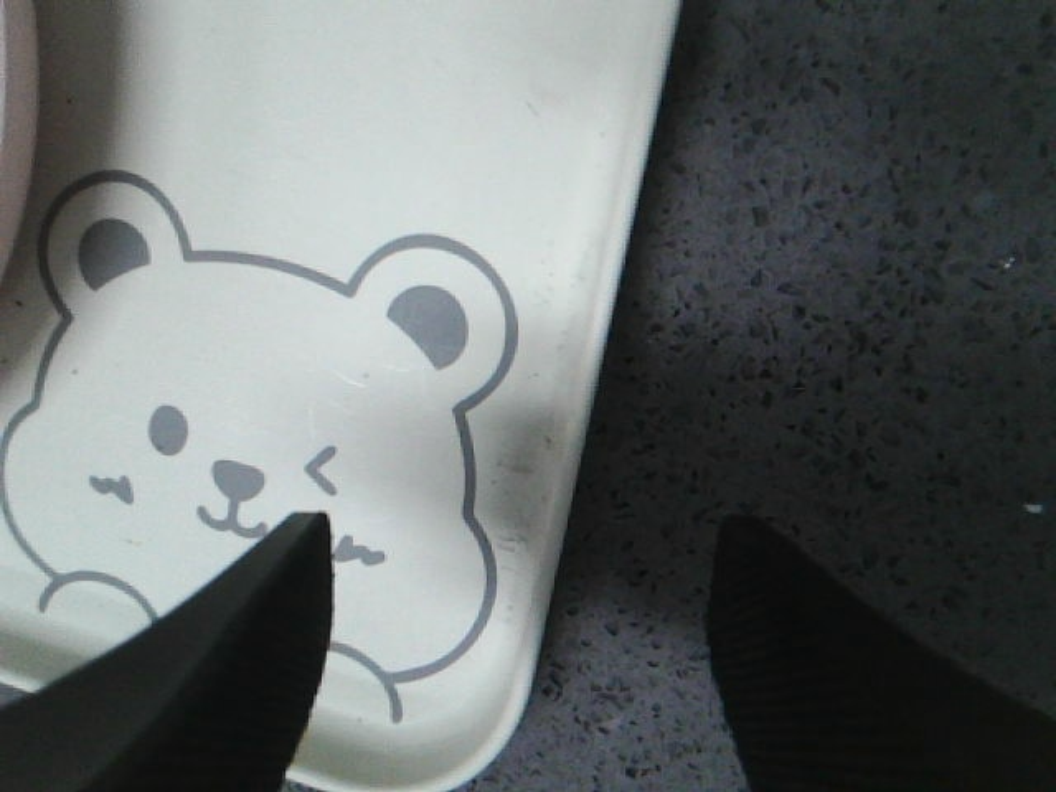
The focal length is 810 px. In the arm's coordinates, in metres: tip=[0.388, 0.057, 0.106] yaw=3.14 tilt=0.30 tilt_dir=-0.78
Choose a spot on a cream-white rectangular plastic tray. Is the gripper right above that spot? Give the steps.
Cream-white rectangular plastic tray: at (314, 273)
Where the gripper would land: (565, 498)
Gap right in the image ≈ -0.050 m
Gap up in the image ≈ 0.042 m
Image right, in the arm's axes = (cos(yaw), sin(yaw)) = (cos(3.14), sin(3.14)) = (-1.000, 0.002)
Image up, in the arm's axes = (-sin(yaw), cos(yaw)) = (-0.002, -1.000)
Move = gap right × image right + gap up × image up = -0.050 × (-1.000, 0.002) + 0.042 × (-0.002, -1.000) = (0.050, -0.042) m
Goal = tip + move = (0.388, 0.057) + (0.050, -0.042) = (0.438, 0.015) m
Length of the move = √(0.050² + (-0.042)²) = 0.065 m
Lined up (within 0.02 m)? 0.065 ≥ 0.02, so no
